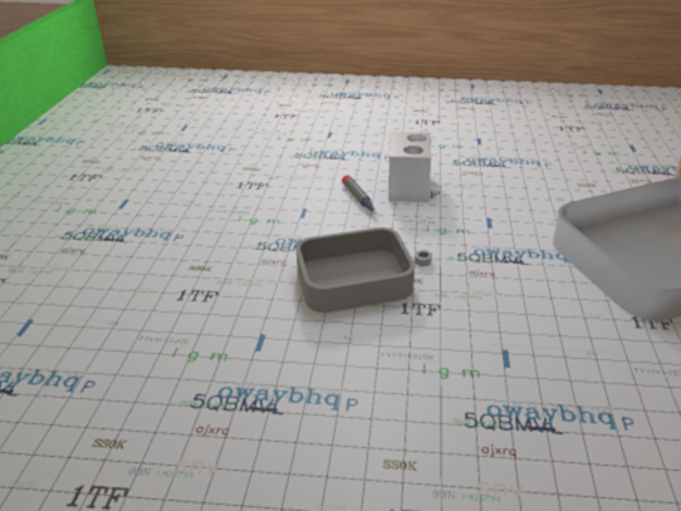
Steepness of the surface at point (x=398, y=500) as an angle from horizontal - 0 degrees
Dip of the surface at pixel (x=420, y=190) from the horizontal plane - 90 degrees
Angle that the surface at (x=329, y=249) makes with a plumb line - 0 degrees
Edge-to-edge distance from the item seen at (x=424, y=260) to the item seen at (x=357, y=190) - 9.7 cm
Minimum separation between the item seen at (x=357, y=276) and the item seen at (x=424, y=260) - 1.5 cm
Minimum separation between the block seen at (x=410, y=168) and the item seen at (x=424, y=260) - 12.7 cm
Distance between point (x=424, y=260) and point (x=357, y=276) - 8.2 cm
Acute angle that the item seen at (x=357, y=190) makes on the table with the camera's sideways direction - 67 degrees
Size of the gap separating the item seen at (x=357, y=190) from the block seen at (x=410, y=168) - 2.6 cm
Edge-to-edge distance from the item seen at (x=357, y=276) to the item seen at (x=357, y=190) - 6.8 cm
